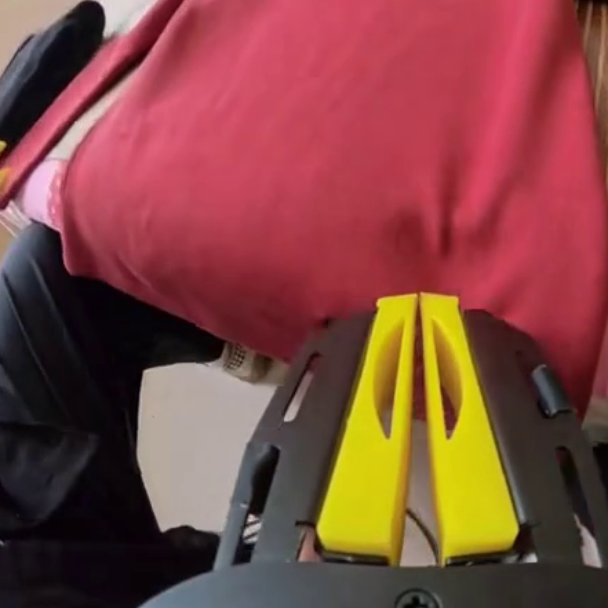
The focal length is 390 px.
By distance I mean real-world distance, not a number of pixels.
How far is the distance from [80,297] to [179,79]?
0.253 m

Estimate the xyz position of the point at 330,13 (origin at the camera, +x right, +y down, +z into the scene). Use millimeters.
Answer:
(7, -250, 286)

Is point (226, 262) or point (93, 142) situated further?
point (93, 142)

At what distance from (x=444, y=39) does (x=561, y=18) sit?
0.290 feet

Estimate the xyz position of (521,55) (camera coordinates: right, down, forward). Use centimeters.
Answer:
(13.0, -16.6, 19.5)

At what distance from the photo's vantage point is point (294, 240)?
9.31 inches

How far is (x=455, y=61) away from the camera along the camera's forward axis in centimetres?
22.1

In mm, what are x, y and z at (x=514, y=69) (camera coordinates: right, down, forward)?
(124, -153, 195)

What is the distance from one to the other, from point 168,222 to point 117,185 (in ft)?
0.292

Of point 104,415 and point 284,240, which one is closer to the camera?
point 284,240

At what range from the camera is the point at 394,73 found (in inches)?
9.31

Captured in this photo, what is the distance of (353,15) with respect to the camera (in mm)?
273

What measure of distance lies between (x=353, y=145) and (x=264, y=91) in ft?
0.343

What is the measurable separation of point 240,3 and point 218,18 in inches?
1.08

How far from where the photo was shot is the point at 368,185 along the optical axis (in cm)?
21.8

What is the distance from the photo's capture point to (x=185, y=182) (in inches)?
11.45

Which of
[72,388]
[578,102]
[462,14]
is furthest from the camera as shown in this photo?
[72,388]

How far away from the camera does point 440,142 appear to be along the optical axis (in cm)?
20.8

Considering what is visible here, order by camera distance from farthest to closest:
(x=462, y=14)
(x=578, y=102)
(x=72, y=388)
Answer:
(x=72, y=388) > (x=462, y=14) > (x=578, y=102)

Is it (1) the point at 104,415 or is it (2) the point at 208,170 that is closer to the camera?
(2) the point at 208,170

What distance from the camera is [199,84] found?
0.324 meters

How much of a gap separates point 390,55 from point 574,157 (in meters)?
0.151

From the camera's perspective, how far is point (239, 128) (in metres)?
0.279
